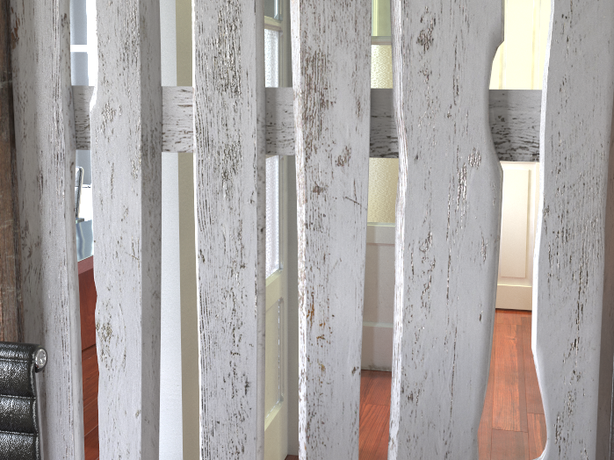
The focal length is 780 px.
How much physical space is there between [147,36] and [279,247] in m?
1.52

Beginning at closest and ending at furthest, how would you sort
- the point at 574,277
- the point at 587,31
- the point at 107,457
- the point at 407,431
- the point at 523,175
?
the point at 587,31, the point at 574,277, the point at 407,431, the point at 107,457, the point at 523,175

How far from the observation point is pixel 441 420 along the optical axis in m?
1.37

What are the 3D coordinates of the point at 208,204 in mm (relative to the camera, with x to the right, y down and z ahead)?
(-175, -45, 1400)

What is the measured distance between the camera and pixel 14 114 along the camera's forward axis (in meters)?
1.46

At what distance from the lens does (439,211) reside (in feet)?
4.26

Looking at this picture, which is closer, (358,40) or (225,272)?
(358,40)

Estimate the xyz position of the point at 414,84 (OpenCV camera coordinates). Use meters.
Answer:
(0.18, -0.24, 1.27)

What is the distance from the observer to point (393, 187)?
368cm

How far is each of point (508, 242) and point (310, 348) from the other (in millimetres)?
3541

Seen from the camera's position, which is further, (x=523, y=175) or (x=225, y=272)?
(x=523, y=175)

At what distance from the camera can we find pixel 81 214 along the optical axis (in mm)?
5083

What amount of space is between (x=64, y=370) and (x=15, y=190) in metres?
0.36

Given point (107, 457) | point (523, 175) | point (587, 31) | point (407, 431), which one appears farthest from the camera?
point (523, 175)

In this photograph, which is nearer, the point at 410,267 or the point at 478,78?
the point at 478,78

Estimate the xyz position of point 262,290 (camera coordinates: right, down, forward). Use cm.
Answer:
(-8, 11, 141)

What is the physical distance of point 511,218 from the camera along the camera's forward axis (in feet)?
15.4

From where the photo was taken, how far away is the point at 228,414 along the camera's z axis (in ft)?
4.81

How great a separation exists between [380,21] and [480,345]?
98.8 inches

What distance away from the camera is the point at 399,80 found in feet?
4.20

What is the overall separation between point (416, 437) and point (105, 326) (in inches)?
23.9

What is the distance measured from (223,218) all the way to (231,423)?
0.38 metres

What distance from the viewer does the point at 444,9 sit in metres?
1.23
